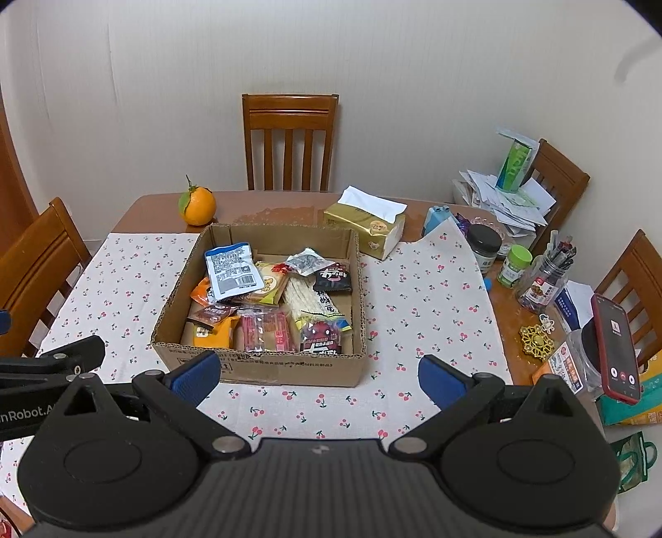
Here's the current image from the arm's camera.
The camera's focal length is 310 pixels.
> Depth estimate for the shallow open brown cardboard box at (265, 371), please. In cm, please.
34.8 centimetres.
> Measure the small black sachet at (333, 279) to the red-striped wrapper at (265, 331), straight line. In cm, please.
13.6 centimetres.
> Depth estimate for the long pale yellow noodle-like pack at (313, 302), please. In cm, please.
44.2 centimetres.
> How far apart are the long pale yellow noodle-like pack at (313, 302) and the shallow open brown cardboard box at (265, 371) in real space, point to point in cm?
13.2 centimetres.
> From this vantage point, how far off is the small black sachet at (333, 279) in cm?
46.8 centimetres.
